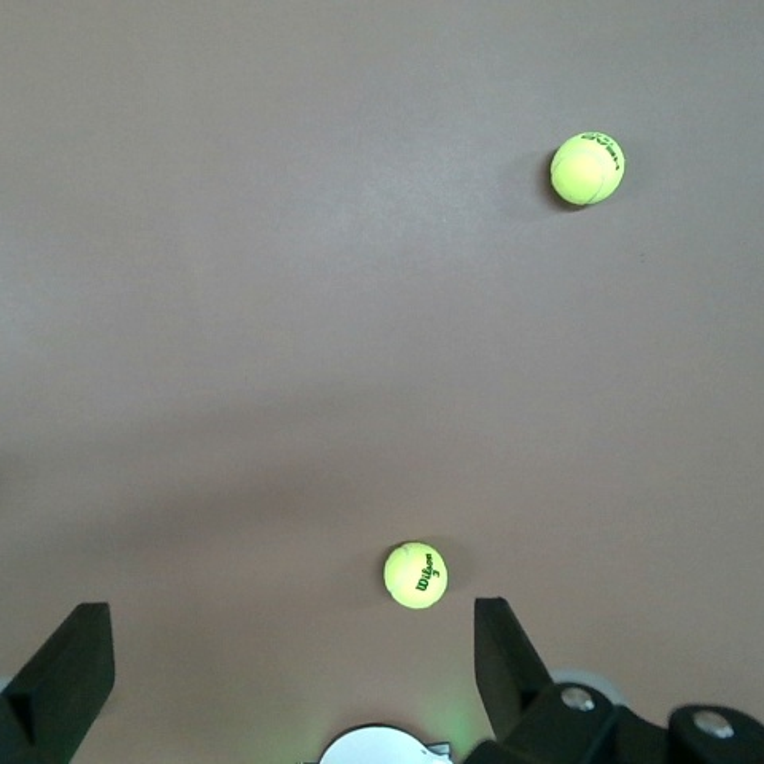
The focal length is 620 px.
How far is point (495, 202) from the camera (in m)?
0.630
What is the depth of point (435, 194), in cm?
63.0
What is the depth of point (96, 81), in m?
0.618
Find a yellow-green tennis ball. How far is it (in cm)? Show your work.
Location: (588, 166)
Edges: (551, 168), (623, 168)
Size in pixels = 623 - 551 = 72 px
Actual size: about 6.4 cm
Distance from the camera = focal length * actual size / size in pixels = 620 * 6.4 / 72 = 55.1 cm
